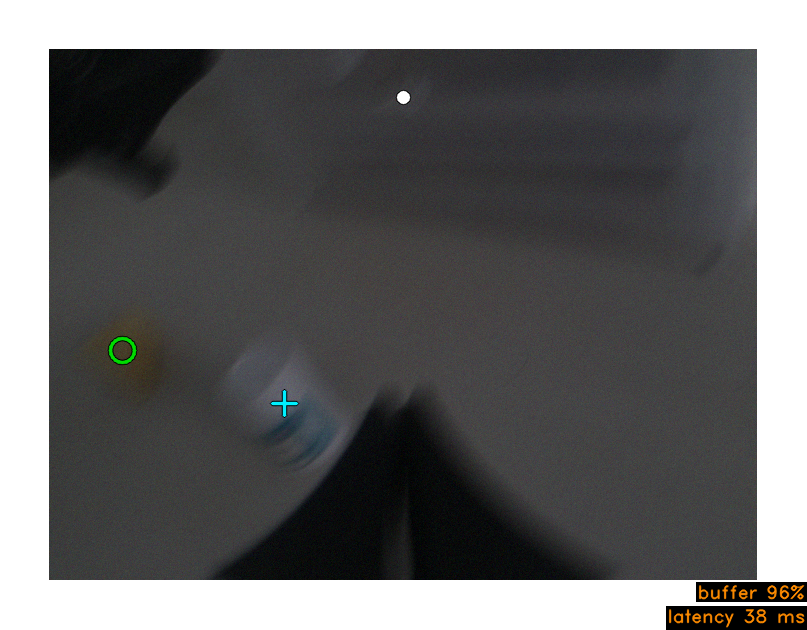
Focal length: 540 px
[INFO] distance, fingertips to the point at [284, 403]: 15.2 centimetres.
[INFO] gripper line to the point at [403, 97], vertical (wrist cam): Up: 6.7 centimetres.
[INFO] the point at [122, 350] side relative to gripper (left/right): Left.
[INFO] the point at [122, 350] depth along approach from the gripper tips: 26.7 centimetres.
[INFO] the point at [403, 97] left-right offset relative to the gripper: Right: 0.5 centimetres.
